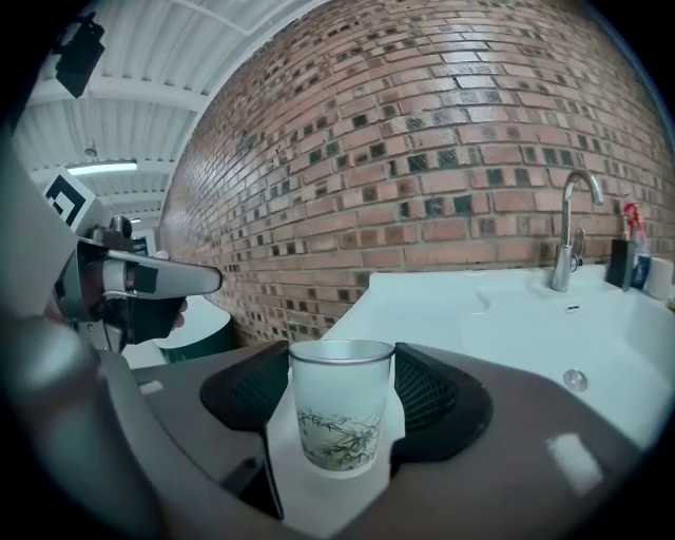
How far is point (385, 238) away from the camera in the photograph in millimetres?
432

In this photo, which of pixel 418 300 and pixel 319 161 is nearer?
pixel 418 300

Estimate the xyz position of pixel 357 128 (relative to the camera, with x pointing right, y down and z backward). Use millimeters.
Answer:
(54, -420, -393)

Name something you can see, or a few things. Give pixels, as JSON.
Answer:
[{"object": "cup", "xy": [340, 417]}]

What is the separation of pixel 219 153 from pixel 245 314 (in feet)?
3.629

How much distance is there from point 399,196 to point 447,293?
274mm

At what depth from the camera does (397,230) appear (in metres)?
0.413

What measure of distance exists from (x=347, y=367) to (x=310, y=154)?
61.4 centimetres

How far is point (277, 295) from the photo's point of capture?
2.336ft

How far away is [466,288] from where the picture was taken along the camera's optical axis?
0.314 metres

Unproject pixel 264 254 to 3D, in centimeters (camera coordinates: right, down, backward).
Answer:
(-35.0, -5.3, -70.2)

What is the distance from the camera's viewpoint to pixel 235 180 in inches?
28.50

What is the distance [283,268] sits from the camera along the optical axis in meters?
0.655

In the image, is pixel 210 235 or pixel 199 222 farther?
pixel 199 222

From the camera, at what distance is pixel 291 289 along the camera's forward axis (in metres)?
0.657

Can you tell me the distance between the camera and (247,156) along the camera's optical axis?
0.649 metres

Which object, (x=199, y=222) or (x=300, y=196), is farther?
(x=199, y=222)

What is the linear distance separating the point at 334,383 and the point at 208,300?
1836 millimetres
